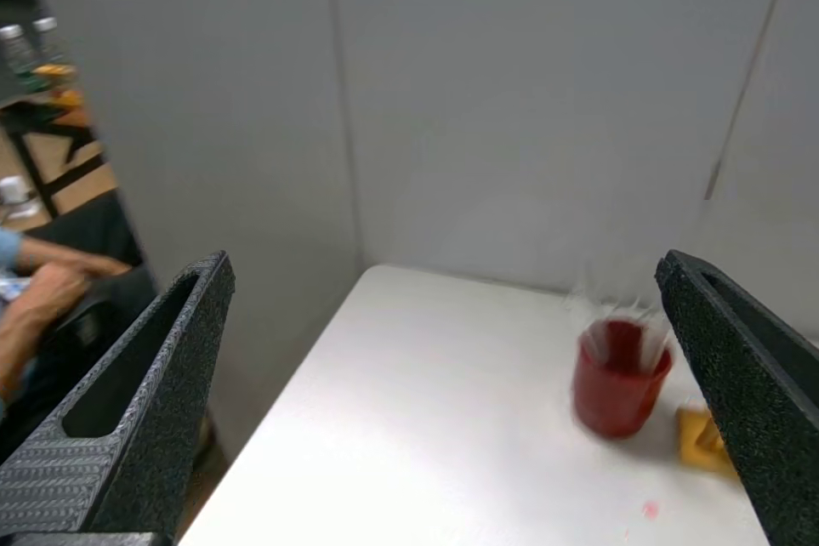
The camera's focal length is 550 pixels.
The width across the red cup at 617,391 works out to 7cm.
